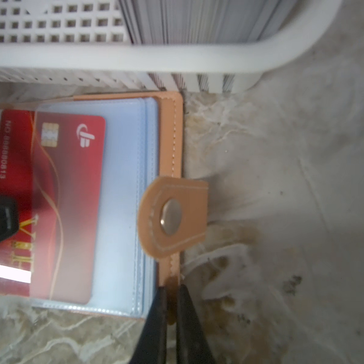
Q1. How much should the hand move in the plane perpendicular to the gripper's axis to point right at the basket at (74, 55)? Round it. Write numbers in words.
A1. Left: three centimetres, up: nine centimetres

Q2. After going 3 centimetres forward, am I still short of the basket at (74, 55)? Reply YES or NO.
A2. NO

